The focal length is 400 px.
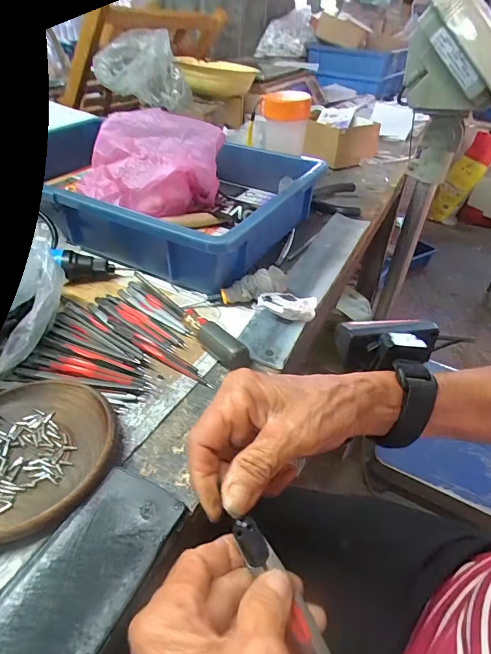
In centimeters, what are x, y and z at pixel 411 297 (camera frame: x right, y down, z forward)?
(65.1, -11.6, 157.5)

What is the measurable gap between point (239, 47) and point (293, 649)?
4.927ft

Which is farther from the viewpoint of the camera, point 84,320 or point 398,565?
point 84,320

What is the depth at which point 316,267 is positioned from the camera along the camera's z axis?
0.485 meters

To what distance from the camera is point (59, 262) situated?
0.427m

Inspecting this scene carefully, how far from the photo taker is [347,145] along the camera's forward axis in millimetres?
759

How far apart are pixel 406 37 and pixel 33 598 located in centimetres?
183.0

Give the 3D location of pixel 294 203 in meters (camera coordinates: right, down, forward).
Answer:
(0.061, -0.155, 0.503)

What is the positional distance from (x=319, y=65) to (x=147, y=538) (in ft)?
4.588

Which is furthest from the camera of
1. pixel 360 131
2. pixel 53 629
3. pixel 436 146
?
pixel 360 131

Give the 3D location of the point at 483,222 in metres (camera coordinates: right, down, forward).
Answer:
(1.248, -0.547, 2.106)

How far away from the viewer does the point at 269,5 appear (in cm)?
119.8

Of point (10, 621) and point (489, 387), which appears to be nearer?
point (10, 621)

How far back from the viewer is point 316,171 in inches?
20.91

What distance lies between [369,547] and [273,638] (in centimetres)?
22.6

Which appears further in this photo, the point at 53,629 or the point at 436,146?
the point at 436,146

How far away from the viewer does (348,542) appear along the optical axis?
0.346m

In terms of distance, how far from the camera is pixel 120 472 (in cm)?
26.0

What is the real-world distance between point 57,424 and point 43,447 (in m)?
0.019

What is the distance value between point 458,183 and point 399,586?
211.5 cm

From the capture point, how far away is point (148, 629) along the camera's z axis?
15.1 cm

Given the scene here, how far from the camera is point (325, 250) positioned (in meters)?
0.510

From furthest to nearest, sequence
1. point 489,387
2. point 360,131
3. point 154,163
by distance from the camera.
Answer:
point 360,131 → point 154,163 → point 489,387
